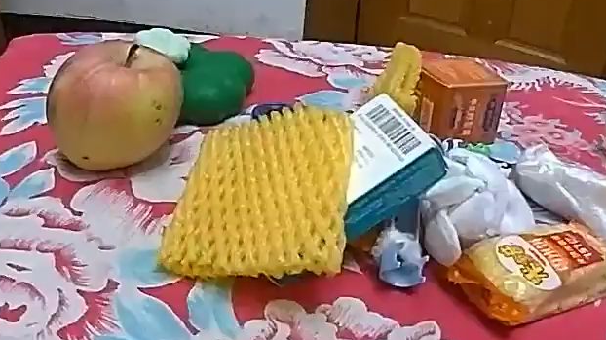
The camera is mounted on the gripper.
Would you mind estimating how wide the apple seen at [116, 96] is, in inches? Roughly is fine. 3 in.
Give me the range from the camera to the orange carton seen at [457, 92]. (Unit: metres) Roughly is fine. 0.34 m.
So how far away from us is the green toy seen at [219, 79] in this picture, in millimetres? 372 mm.
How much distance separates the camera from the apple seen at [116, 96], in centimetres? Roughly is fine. 28 cm.
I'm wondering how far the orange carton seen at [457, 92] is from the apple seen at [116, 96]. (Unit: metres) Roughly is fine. 0.19 m.
